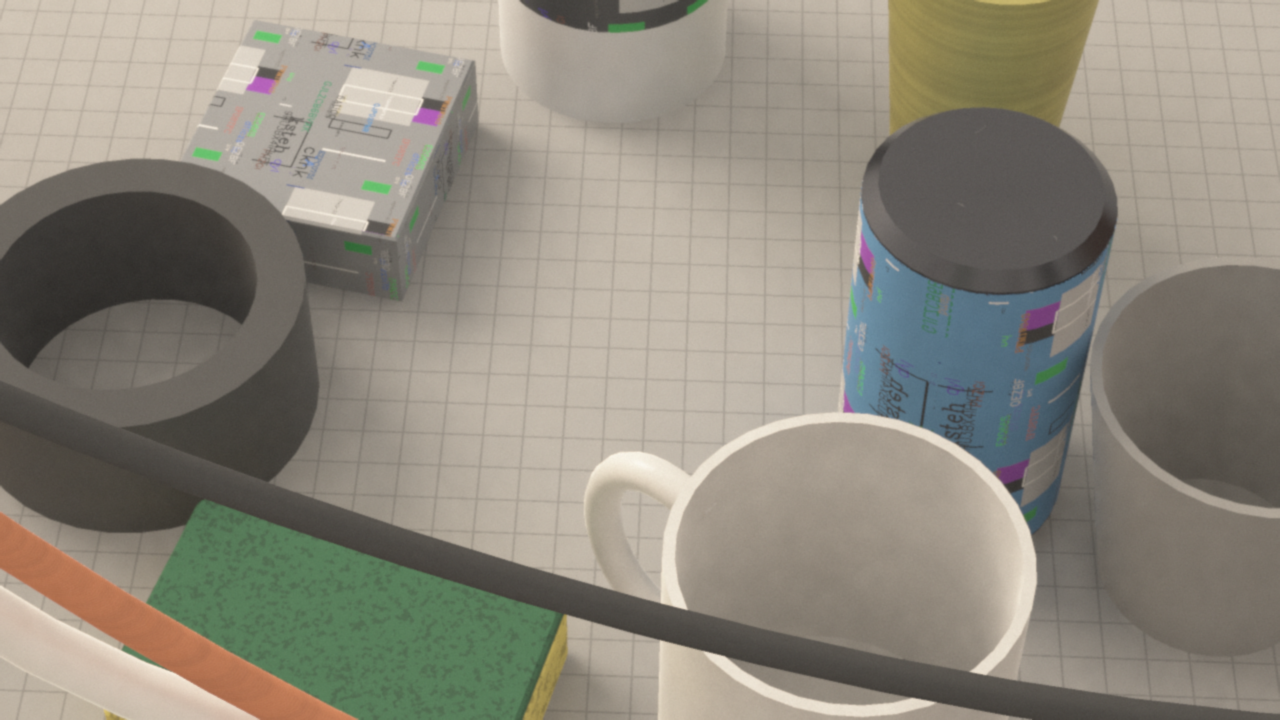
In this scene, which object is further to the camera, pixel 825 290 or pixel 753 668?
pixel 825 290

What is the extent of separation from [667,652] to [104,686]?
227mm

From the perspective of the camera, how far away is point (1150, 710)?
38.8 cm

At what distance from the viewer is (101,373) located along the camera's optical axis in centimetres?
78.6

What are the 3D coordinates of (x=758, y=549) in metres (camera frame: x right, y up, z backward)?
(0.031, -0.050, -0.683)

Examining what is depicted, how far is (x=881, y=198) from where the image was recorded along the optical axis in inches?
26.25

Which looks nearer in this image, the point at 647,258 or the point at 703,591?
the point at 703,591

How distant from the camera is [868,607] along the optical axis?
708 mm

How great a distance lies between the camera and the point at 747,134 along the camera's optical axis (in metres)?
0.854

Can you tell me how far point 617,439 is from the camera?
2.530ft

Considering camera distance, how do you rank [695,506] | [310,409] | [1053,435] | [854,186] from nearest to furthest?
[695,506] → [1053,435] → [310,409] → [854,186]

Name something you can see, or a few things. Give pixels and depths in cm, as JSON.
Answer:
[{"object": "can", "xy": [980, 289], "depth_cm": 65.2}]

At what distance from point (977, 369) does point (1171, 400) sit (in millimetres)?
88

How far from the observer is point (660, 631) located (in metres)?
0.391

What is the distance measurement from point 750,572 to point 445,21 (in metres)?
0.279

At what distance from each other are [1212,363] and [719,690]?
0.659 ft

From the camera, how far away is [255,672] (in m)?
0.426

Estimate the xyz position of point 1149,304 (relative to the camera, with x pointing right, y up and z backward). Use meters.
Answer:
(0.138, 0.015, -0.706)
